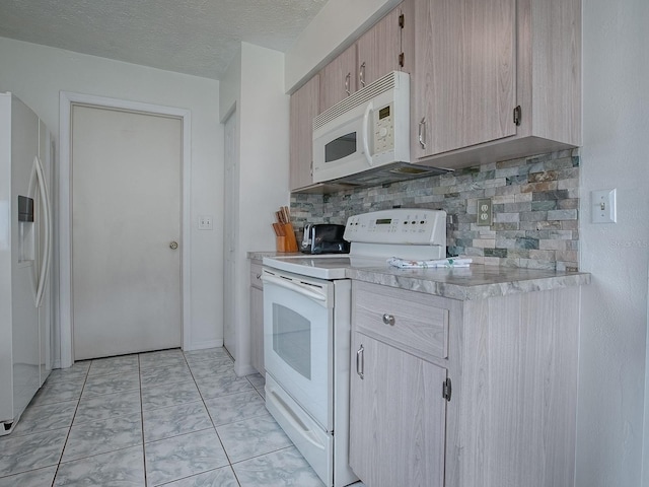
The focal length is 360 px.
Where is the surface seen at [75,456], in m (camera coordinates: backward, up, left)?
(-1.60, -0.94, 1.10)

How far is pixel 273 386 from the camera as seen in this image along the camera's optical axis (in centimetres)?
195

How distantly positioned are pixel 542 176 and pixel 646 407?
781 millimetres

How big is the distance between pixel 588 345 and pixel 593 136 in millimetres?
680

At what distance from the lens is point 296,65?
2.49m

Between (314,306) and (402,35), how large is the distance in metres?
1.24

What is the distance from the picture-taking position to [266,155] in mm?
2643

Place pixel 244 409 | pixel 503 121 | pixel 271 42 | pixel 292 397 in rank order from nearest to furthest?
pixel 503 121
pixel 292 397
pixel 244 409
pixel 271 42

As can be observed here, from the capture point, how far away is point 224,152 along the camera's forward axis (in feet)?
10.4

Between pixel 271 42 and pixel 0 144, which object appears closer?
pixel 0 144

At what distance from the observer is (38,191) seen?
7.09 ft

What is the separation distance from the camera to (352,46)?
196 centimetres

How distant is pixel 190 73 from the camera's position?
9.95 feet

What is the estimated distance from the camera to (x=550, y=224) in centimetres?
129

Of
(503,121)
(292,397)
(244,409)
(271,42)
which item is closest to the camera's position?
(503,121)

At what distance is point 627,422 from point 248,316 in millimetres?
2069

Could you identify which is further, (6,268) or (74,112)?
(74,112)

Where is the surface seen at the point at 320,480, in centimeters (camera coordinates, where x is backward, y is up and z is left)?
(-146, -95, 1)

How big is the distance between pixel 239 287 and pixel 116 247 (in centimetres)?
115

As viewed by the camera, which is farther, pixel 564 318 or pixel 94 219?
pixel 94 219

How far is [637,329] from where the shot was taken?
108 cm

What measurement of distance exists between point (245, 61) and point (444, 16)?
5.40 ft

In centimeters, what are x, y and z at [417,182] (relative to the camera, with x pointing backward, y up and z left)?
(-191, 32, -49)
